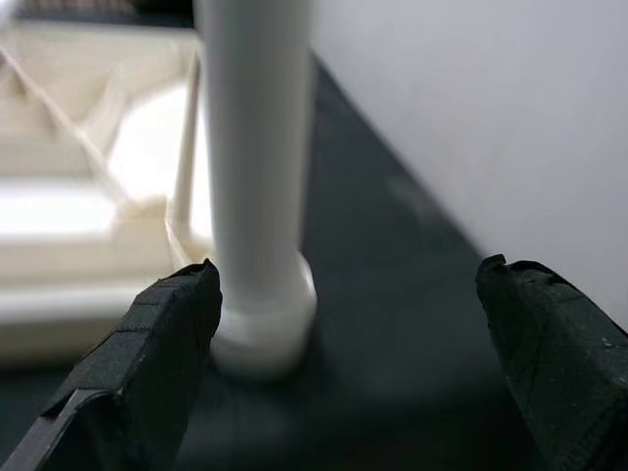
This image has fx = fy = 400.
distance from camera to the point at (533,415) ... 79 millimetres
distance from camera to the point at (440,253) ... 294 millimetres
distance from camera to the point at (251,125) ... 131 millimetres
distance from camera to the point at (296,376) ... 198 millimetres
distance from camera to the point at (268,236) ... 158 millimetres
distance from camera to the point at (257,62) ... 119 millimetres
